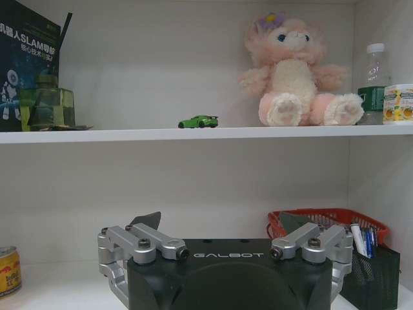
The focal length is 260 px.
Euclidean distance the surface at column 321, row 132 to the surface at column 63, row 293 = 627 millimeters.
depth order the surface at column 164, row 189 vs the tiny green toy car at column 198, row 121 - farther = The surface at column 164, row 189.
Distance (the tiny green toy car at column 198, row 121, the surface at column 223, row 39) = 306 millimeters.
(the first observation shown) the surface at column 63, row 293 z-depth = 550 millimeters.
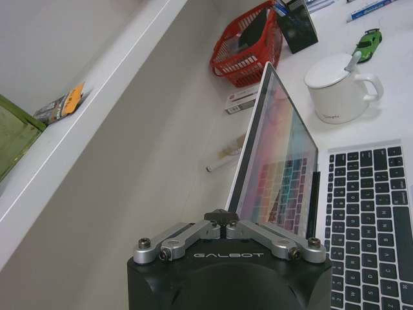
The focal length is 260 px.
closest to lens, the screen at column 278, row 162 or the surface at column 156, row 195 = The screen at column 278, row 162.
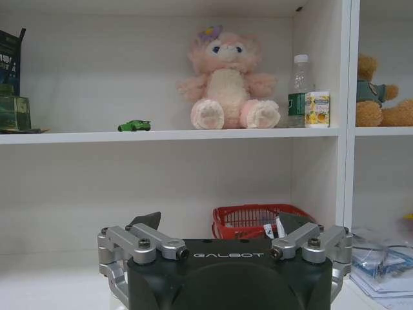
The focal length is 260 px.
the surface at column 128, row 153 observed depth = 739 millimeters.
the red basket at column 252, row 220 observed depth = 777 millimeters.
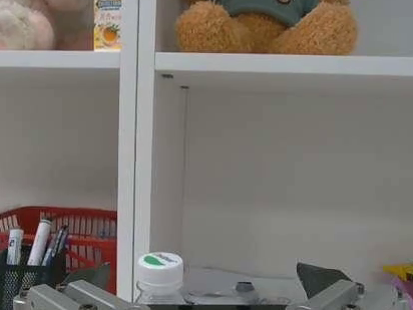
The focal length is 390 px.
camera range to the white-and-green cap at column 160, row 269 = 254 millimeters.
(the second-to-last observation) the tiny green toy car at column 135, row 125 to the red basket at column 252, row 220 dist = 458 millimeters.
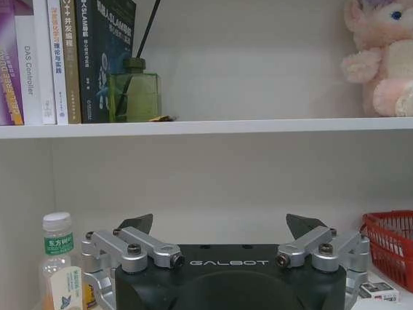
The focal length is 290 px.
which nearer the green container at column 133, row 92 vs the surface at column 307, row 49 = The green container at column 133, row 92.
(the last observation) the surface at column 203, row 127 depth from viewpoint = 417 millimeters.
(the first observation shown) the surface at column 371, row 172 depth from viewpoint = 633 millimeters.
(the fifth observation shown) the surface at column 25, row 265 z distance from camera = 525 millimeters.
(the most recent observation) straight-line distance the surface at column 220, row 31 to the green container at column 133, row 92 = 259 millimeters.
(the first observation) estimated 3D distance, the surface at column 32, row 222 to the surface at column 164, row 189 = 354 millimeters.
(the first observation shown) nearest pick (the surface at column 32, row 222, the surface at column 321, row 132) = The surface at column 321, row 132.
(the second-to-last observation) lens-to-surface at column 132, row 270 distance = 439 millimeters.
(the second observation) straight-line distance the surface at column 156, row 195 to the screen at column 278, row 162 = 318 millimeters.
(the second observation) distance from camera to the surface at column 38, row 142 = 237 millimeters.
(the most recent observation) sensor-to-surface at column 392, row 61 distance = 548 millimeters.
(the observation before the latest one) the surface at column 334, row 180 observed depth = 646 millimeters.
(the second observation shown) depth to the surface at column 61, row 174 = 189 millimeters.
